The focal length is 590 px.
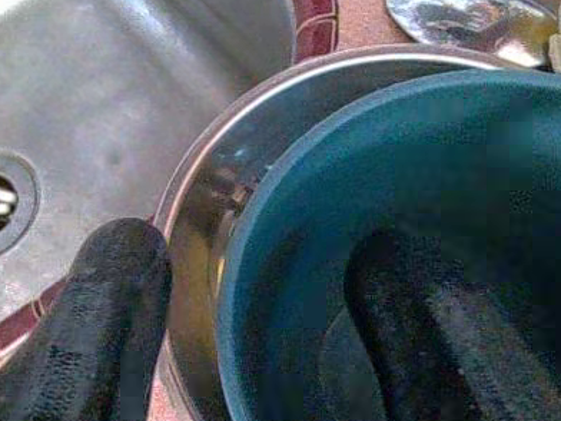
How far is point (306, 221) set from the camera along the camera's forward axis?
12.0 centimetres

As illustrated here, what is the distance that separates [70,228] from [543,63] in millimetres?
288

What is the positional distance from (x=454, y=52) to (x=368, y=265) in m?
0.102

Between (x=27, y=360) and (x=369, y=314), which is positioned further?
(x=369, y=314)

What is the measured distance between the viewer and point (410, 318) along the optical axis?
78mm

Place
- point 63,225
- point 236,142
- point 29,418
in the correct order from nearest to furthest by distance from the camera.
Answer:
point 29,418
point 236,142
point 63,225

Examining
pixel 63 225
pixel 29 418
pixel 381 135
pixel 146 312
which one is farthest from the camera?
pixel 63 225

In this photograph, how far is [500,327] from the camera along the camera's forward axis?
0.071 metres

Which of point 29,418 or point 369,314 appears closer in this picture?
point 29,418

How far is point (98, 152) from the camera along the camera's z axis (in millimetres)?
387

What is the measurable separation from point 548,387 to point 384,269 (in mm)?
33

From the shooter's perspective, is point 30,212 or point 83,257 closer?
point 83,257

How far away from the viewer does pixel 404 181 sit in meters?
0.125

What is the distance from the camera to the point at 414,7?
219 mm

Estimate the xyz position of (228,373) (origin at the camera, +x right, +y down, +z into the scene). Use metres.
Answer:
(-0.007, 0.023, 0.081)

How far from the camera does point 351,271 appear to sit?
4.08 inches

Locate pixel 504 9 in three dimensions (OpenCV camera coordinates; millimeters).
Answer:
(78, -70, 211)

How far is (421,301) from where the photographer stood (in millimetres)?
79

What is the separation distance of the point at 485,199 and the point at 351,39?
0.111 metres

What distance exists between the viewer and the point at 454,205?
132 mm

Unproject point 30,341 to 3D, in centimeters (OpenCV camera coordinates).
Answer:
(-3.0, 1.6, 6.5)

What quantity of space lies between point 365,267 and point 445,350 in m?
0.033

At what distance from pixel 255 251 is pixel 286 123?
89 millimetres
